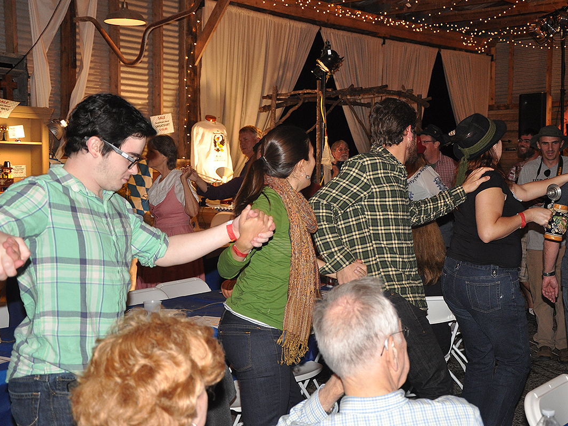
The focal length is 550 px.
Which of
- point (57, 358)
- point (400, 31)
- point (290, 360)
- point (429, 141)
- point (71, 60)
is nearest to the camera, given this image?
point (57, 358)

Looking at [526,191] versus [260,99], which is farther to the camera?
[260,99]

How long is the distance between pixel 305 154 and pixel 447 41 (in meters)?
9.95

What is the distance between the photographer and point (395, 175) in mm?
2630

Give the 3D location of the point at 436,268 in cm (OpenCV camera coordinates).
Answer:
(103, 37, 373)

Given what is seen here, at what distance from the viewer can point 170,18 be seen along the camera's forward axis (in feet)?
21.6

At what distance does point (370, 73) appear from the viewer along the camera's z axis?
10166mm

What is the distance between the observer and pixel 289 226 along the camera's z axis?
2.34 metres

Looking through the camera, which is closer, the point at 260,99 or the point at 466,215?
the point at 466,215

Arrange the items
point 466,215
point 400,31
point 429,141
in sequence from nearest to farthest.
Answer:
point 466,215 < point 429,141 < point 400,31

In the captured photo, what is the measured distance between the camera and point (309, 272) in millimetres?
2343

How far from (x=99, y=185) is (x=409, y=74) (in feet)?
32.6

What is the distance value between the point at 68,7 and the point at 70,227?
6.15 m

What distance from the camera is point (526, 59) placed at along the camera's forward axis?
38.7 ft

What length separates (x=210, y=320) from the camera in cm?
293

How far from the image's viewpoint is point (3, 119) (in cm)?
617

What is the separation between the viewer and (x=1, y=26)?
21.4ft

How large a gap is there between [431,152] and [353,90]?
2.52 meters

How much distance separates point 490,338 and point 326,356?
1.58 metres

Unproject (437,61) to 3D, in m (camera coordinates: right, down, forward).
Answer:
(3.17, -3.14, 11.49)

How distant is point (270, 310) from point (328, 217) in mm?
583

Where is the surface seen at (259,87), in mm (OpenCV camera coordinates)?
(-387, -1982, 8756)

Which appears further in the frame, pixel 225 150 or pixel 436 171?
pixel 225 150
